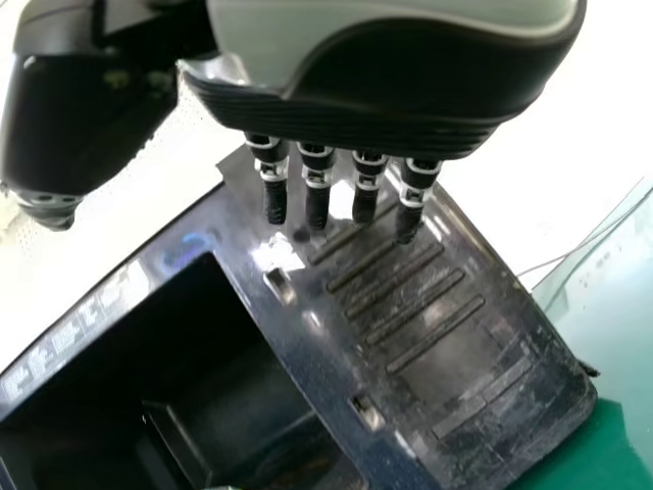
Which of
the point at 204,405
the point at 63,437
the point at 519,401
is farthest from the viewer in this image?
the point at 204,405

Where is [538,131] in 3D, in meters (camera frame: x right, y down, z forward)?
(0.432, -0.197, 0.730)

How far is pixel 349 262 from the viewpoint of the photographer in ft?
0.631

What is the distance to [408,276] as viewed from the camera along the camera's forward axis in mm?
190

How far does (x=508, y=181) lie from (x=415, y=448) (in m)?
0.653

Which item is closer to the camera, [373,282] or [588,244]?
[373,282]

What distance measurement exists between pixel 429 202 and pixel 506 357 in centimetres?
9.3

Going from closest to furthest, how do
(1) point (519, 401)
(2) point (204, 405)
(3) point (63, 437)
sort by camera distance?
(1) point (519, 401) → (3) point (63, 437) → (2) point (204, 405)

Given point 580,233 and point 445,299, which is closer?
point 445,299

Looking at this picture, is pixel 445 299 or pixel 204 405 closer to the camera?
pixel 445 299

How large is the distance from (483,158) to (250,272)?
0.645 meters

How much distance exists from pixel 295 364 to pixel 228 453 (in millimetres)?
341

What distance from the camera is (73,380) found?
0.762 feet

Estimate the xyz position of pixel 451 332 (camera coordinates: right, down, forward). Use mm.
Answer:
(57, 57, 181)

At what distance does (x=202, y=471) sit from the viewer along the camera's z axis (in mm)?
405

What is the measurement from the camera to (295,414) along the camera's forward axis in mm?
437

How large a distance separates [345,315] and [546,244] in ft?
1.859

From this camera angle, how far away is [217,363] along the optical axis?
446mm

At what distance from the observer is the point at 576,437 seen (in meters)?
0.159

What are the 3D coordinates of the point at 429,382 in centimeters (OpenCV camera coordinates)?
(4.5, 8.1, 17.5)

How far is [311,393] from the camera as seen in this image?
0.629 feet

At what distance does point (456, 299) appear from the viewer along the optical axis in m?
0.185

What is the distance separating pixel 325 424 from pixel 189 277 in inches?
4.83
